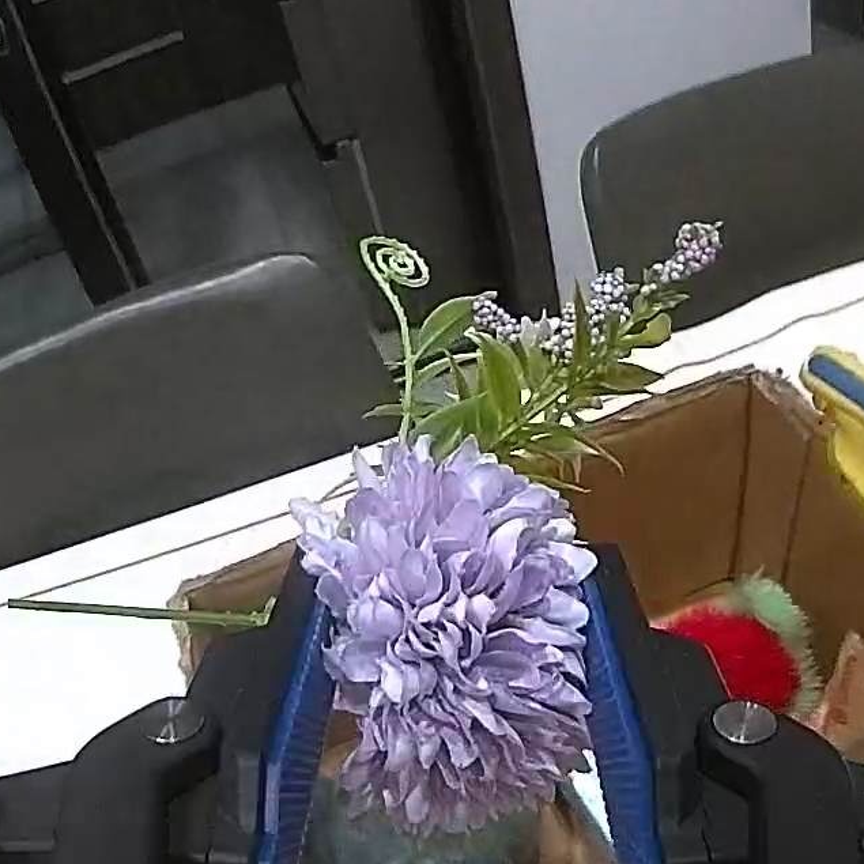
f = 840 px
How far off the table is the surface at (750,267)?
0mm.
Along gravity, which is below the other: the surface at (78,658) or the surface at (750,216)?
The surface at (78,658).
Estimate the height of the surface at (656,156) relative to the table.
86mm.
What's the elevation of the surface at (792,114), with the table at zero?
83mm.
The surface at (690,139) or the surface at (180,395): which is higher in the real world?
The surface at (690,139).
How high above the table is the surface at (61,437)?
58mm.
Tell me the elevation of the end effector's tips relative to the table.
256mm.
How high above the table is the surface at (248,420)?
29mm.
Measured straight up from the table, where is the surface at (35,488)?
35mm.
